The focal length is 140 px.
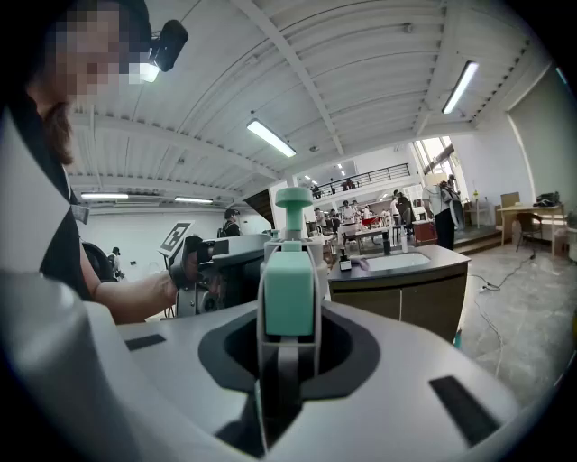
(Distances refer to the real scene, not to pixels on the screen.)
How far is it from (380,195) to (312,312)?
9.469 metres

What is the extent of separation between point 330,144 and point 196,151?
112.37 inches

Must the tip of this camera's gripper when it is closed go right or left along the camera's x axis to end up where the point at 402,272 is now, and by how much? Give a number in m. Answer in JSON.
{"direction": "right", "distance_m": 0.568}

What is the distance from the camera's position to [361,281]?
25.69 inches

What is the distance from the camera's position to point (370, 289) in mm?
639

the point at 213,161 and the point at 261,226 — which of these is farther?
the point at 261,226

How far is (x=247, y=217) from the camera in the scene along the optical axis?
563.5cm

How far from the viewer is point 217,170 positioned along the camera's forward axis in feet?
9.886

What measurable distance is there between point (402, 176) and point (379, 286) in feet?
28.317

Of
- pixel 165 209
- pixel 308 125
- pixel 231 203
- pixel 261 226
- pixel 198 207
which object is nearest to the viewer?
pixel 308 125

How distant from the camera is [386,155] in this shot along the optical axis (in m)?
6.434

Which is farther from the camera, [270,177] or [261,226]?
[261,226]

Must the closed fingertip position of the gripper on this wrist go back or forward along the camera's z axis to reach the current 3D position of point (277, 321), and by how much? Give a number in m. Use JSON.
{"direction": "back", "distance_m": 0.037}

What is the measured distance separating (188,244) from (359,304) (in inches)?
32.89

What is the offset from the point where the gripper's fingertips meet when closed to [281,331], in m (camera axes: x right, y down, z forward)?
(0.002, 0.005, -0.038)

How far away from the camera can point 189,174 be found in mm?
2743

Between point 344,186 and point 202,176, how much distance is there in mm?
7525

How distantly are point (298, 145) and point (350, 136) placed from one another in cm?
120.8

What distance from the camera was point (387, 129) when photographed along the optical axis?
229.2cm

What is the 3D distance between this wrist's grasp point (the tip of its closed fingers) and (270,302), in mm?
38

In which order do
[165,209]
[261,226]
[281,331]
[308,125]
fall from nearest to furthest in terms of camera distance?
[281,331] → [308,125] → [165,209] → [261,226]

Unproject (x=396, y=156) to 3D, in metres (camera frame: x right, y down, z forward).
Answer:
(6.143, -4.318, 6.161)

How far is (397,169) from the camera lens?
624.5 cm

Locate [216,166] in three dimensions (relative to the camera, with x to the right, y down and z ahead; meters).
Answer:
(-1.742, -1.519, 2.814)

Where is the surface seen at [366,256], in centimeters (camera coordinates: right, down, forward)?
(61.8, 21.2, 101.6)

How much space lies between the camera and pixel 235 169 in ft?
10.427
